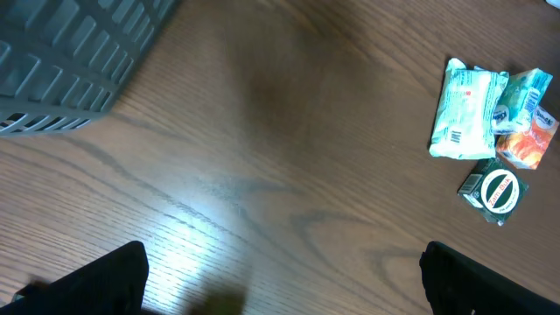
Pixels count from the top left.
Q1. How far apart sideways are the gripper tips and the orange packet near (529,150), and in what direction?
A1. right by 12.3 inches

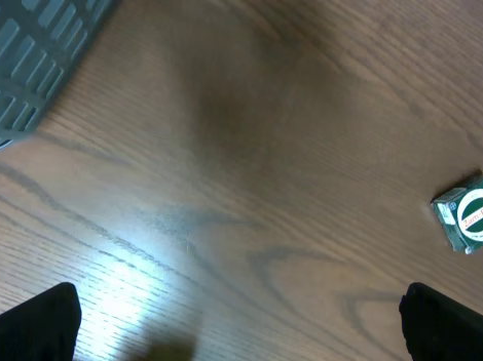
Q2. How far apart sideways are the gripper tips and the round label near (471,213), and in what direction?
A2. right by 9.8 inches

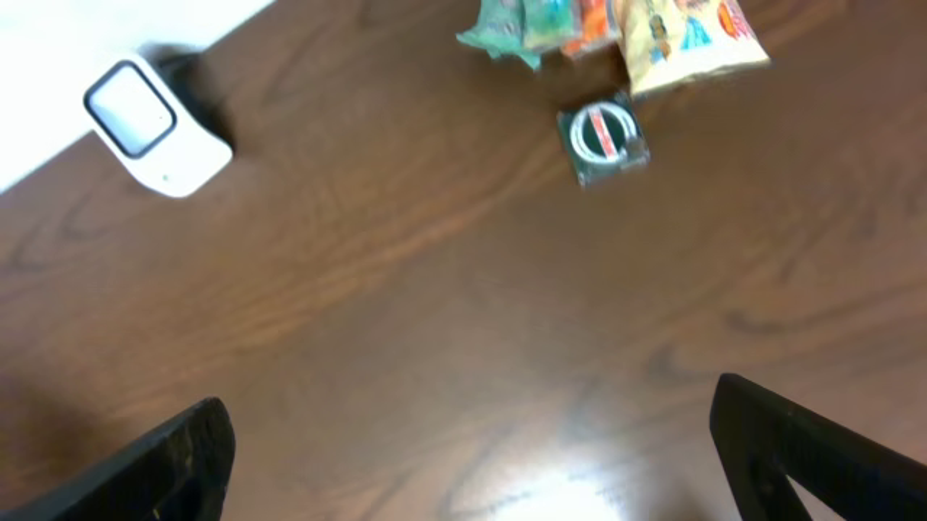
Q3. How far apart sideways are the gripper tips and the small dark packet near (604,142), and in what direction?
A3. right by 5.0 inches

